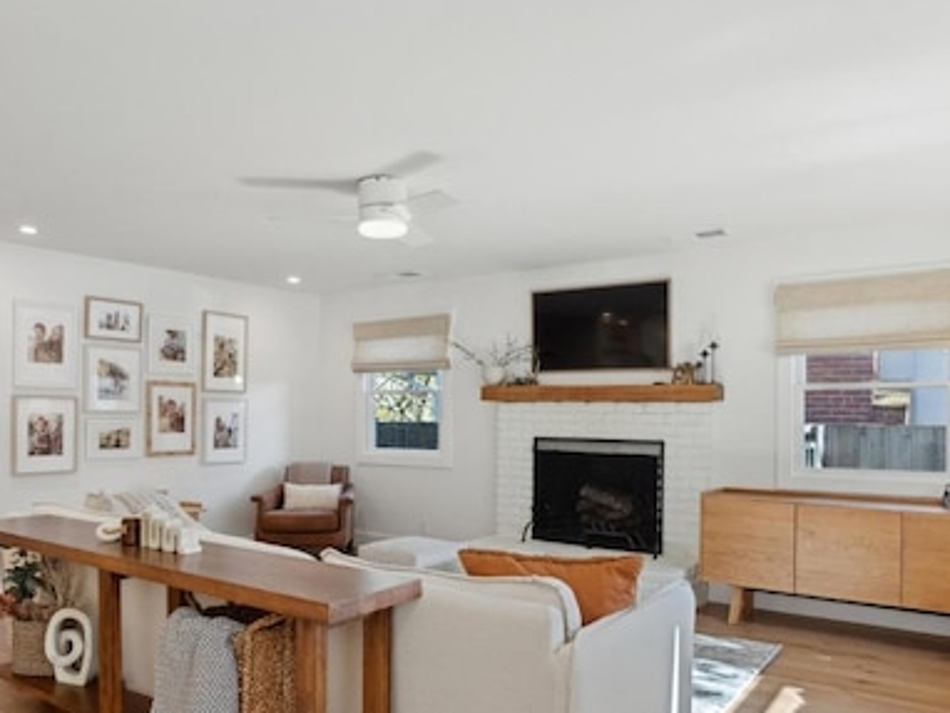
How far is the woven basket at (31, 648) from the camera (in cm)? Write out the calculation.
Edges: (32, 619), (32, 677)
Physical span ≈ 23.7 cm
Span in pixels = 677 - 619 = 58 px
Focal length ≈ 780 px
Depth = focal length · physical span / span in pixels = 780 · 23.7 / 58 = 318.7 cm
